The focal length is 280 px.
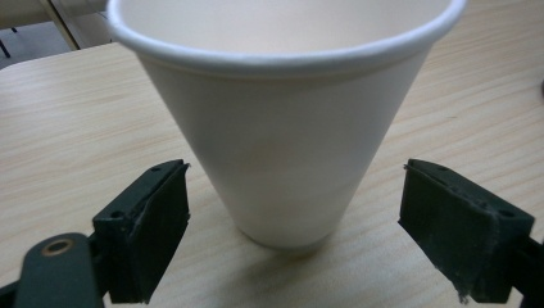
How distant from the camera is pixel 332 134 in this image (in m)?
0.07

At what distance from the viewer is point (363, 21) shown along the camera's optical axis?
4.04 inches

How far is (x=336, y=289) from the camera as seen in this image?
124mm

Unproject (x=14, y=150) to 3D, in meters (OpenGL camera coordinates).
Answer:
(-0.181, 0.002, -0.194)

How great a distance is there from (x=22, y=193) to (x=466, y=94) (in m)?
0.31

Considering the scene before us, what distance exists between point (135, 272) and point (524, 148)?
0.714 ft

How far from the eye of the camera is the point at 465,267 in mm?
71

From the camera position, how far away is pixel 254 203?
0.319ft

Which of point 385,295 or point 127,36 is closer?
point 127,36

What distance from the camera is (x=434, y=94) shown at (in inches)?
8.27

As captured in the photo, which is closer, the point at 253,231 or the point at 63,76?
the point at 253,231

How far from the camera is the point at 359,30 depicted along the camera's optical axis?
0.346 feet

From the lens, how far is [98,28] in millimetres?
1193

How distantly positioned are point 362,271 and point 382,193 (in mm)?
47

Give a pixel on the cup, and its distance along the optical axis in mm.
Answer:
(282,122), 59 mm

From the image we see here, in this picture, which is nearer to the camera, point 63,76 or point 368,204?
point 368,204

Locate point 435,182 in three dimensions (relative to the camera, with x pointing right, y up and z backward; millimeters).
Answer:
(48, -8, -81)
